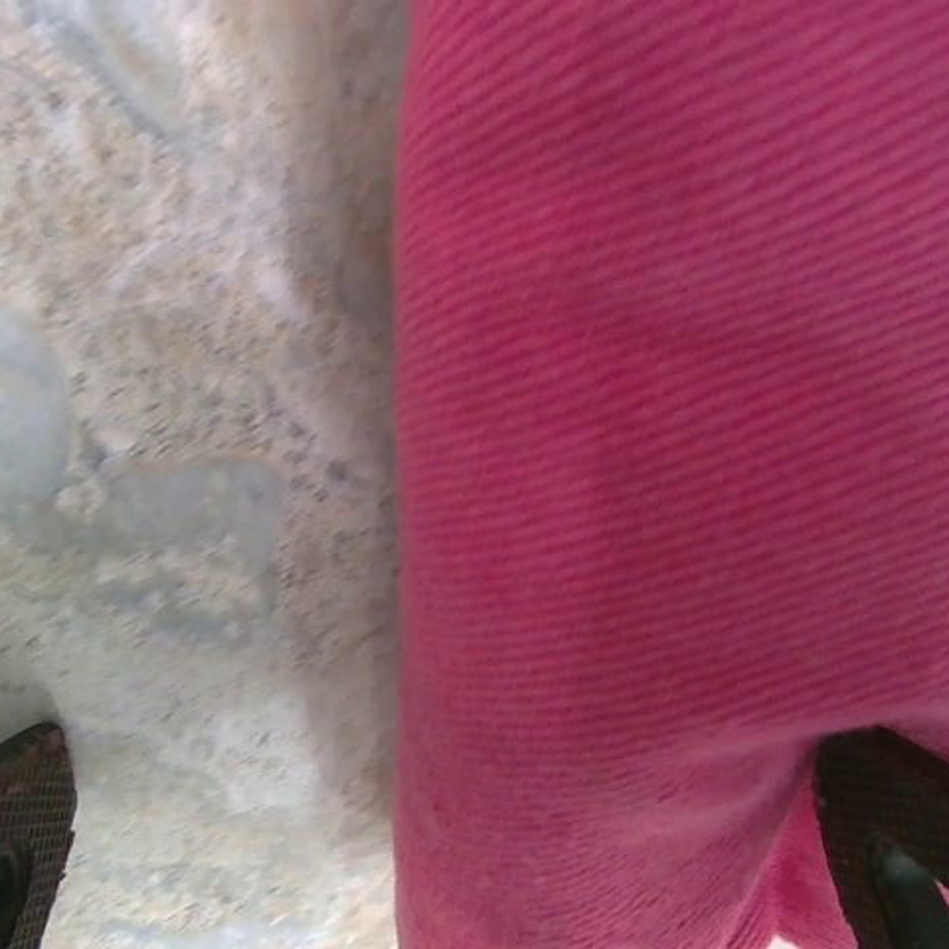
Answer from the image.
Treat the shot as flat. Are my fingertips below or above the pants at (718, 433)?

below

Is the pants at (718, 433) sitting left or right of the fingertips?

right

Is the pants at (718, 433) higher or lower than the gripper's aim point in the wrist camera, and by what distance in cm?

4.6 cm up

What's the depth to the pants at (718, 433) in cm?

6.9 cm

